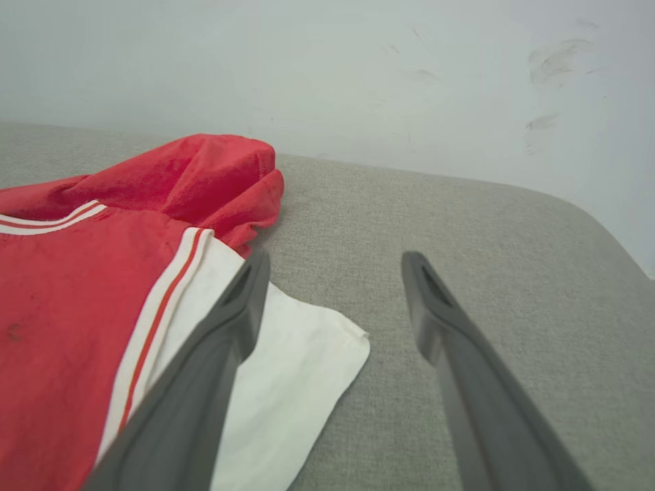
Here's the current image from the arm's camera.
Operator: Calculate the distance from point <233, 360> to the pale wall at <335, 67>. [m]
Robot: about 0.515 m
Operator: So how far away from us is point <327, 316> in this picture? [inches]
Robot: about 8.3 in
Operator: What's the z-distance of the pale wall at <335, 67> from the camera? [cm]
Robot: about 49.8 cm
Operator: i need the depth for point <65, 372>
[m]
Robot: about 0.153 m
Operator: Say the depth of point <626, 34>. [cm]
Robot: about 43.6 cm
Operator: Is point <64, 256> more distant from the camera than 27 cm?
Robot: nope
